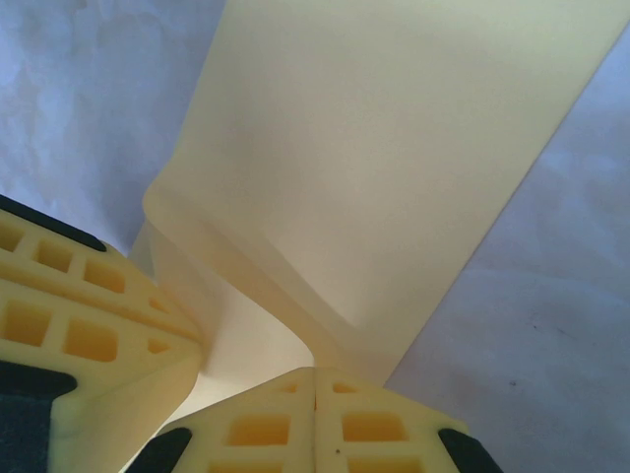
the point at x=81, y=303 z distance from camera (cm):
7.9
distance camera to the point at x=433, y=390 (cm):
9.1
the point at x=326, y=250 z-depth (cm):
10.2
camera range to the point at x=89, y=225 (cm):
15.2
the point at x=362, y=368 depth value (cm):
10.0
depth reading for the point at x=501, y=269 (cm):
8.3
